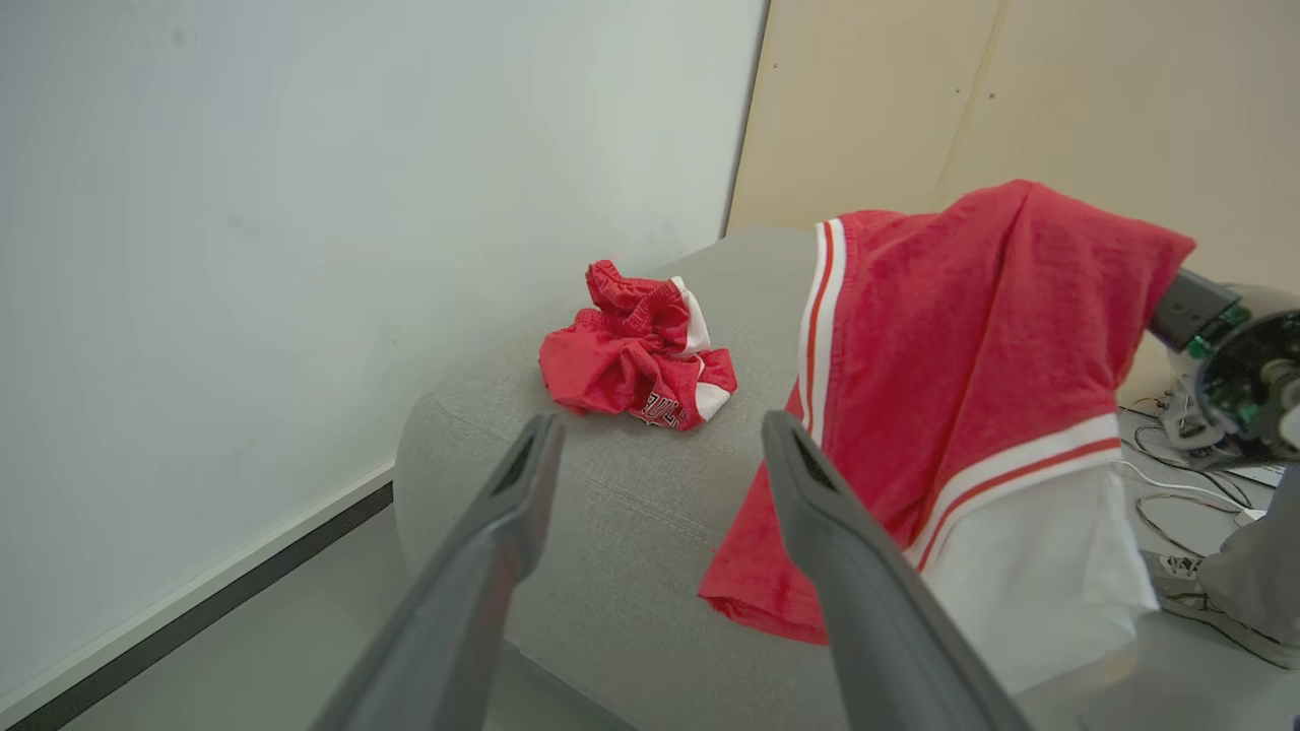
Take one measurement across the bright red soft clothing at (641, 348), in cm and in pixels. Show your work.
Actual size ~ 15.4 cm
Edge pixels: (563, 329), (732, 370)
Apparent size = sqrt((732 - 563)**2 + (370 - 329)**2) = 174 px
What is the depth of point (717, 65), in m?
1.199
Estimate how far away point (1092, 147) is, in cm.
108.3
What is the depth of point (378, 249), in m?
0.607
